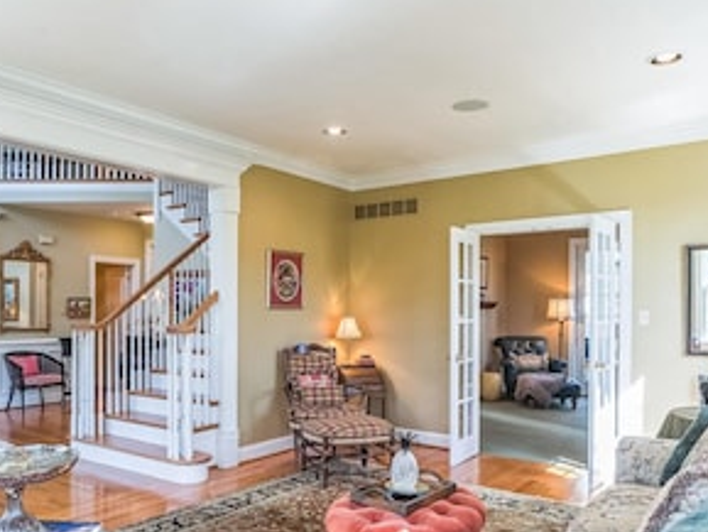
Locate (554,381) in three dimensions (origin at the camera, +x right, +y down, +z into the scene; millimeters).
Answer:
(2602, 1563, 8349)

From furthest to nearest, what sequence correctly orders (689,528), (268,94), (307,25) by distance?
(268,94), (307,25), (689,528)

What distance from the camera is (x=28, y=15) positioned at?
9.22 feet

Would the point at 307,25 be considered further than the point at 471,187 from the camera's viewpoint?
No

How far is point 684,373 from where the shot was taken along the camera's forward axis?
4647 millimetres

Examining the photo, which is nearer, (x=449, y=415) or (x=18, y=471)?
(x=18, y=471)

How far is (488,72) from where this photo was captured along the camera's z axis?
3.67 m

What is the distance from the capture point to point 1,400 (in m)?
7.16

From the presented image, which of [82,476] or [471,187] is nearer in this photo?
[82,476]

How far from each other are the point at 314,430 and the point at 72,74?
2.90 m

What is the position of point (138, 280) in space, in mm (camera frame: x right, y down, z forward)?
(-3529, 256, 9486)

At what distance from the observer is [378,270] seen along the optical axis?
6205 mm

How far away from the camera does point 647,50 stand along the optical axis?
3.45 meters

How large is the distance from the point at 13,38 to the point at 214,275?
2.41 m

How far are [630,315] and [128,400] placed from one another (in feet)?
13.8

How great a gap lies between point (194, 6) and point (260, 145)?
91.9 inches

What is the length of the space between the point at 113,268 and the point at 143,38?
6789 millimetres

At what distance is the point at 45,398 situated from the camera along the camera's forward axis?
7.76 metres

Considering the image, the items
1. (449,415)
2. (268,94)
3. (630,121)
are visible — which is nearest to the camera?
(268,94)

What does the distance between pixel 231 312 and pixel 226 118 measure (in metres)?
1.56

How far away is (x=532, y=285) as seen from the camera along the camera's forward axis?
10.00 m

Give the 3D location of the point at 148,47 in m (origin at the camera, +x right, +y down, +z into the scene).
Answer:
(-1.11, -1.14, 3.18)

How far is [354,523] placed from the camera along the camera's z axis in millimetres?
2439
